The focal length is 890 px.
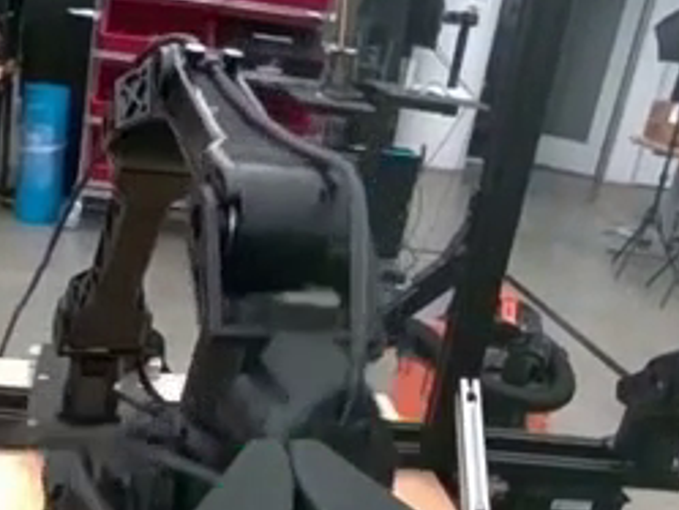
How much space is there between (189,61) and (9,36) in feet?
14.405

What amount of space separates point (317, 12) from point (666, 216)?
2.378 metres

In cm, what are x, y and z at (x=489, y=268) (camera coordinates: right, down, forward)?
(13.9, 1.5, 87.6)

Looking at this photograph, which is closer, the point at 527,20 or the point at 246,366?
the point at 246,366

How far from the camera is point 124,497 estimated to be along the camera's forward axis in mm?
406

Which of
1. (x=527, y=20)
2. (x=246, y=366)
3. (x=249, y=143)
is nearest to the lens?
(x=246, y=366)

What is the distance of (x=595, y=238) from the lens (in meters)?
5.488

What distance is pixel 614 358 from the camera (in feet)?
12.743

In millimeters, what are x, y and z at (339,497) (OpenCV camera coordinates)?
(0, 24, 87)

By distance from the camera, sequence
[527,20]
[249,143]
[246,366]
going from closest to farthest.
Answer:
1. [246,366]
2. [249,143]
3. [527,20]

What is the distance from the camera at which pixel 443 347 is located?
3.006 feet

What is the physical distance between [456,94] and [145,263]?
146.59 inches

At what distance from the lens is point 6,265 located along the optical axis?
3877 millimetres

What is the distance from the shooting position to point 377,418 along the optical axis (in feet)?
1.163

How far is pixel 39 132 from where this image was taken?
4449 millimetres

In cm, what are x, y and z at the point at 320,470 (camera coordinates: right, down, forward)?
(-0.2, 2.3, 9.4)

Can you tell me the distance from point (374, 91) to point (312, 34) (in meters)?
0.617

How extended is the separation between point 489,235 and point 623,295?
4.293 meters

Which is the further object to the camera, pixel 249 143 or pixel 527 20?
pixel 527 20

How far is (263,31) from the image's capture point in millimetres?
4695

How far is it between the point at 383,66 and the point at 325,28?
1.337ft

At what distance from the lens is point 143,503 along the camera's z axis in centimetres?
41.0
